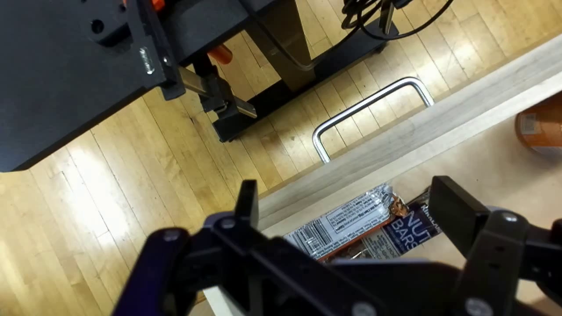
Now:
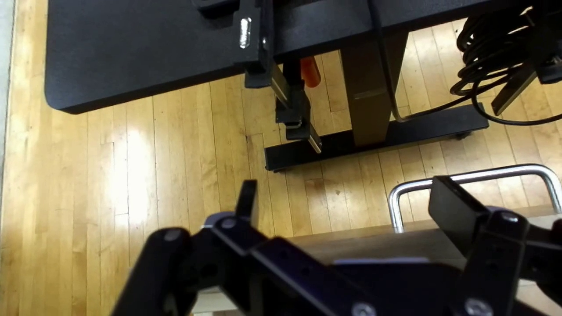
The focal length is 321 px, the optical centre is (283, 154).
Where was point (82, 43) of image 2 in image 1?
[1, 105]
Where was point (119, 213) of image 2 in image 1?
[100, 234]
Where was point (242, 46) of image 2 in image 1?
[149, 72]
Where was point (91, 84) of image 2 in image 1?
[29, 138]
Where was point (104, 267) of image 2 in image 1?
[109, 285]
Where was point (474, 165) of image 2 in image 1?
[398, 71]
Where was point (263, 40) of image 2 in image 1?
[164, 59]
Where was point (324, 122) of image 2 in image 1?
[257, 79]
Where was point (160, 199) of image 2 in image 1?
[134, 206]
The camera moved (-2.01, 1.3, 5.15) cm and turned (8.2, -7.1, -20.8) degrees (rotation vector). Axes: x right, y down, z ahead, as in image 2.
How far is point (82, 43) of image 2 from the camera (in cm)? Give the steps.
Match in image 1: (1, 105)
Lens distortion: small
With the camera's turn undone = (1, 105) rotated by (-8.2, 7.1, 20.8) degrees = (94, 74)
Disparity in y = 74 - 43 = 31 px
Pixels from centre = 74 - 154 = -80 px
Depth = (focal length × move down - pixels from centre × move ahead) / disparity = (321 × 1.3 - (-80) × 5.15) / 31 = (417.3 - (-412)) / 31 = 829.3 / 31 = 26.8 cm
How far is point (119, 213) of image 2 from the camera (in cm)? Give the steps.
Match in image 1: (100, 234)
Lens distortion: small
With the camera's turn undone = (100, 234) rotated by (-8.2, 7.1, 20.8) degrees = (121, 215)
Disparity in x = 121 - 119 = 2 px, too small to triangulate
Depth by eye ≈ 114.4 cm
